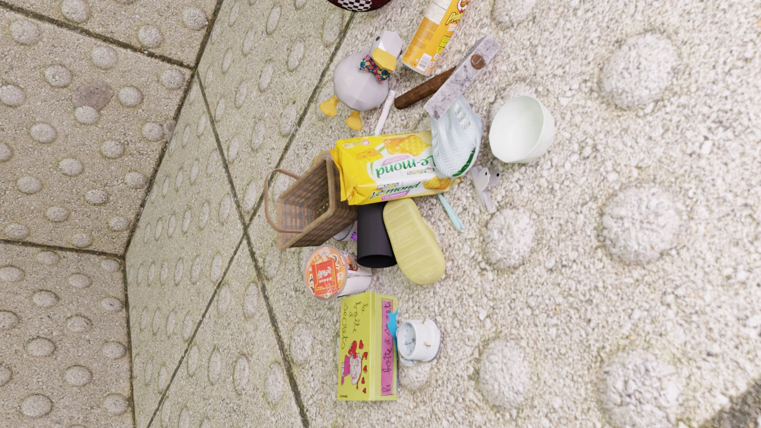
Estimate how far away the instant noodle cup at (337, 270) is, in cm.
123.5
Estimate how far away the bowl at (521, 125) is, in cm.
92.6
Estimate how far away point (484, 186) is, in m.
0.99
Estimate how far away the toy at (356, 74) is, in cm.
130.1
